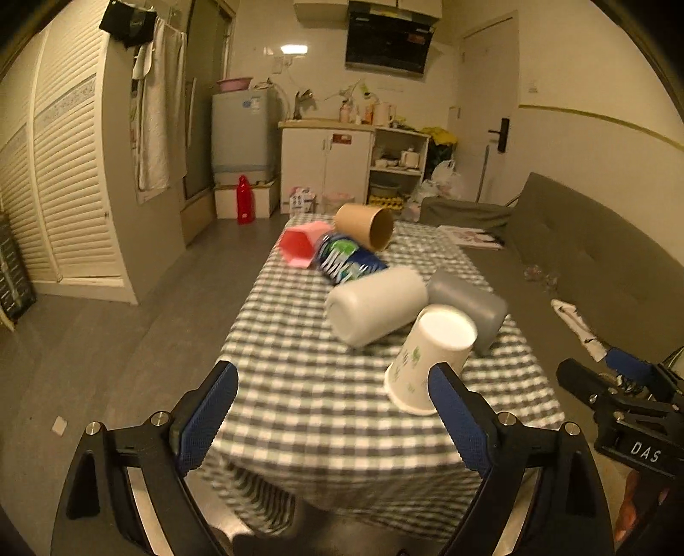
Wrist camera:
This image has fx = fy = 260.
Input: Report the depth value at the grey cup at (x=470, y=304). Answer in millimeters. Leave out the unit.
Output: 270
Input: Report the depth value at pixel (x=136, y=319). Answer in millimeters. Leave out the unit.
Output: 965
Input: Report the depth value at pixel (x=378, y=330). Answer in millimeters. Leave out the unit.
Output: 264
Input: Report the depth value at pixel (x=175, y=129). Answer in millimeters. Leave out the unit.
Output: 1077
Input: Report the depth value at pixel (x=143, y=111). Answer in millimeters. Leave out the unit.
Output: 771
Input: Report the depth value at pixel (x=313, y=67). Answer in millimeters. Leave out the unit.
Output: 1717
